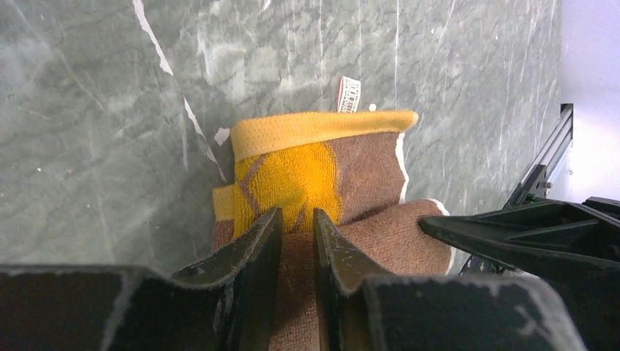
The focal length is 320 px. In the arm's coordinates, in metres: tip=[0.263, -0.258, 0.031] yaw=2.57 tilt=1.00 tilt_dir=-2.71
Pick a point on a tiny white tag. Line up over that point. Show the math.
Tiny white tag: at (349, 93)
Where the gripper would land: (288, 212)
Gap right in the image ≈ 0.061 m
Gap up in the image ≈ 0.066 m
Image right, in the arm's axes = (cos(yaw), sin(yaw)) = (cos(2.57), sin(2.57)) = (-0.841, 0.541)
Image up, in the arm's axes = (-sin(yaw), cos(yaw)) = (-0.541, -0.841)
Move = gap right · image right + gap up · image up = 0.061 · (-0.841, 0.541) + 0.066 · (-0.541, -0.841) = (-0.087, -0.023) m
New position = tip + move = (0.263, -0.258) + (-0.087, -0.023) = (0.176, -0.281) m
Distance to move = √((-0.087)² + (-0.023)²) = 0.090 m
Lined up already (within 0.02 m)? 0.090 ≥ 0.02, so no
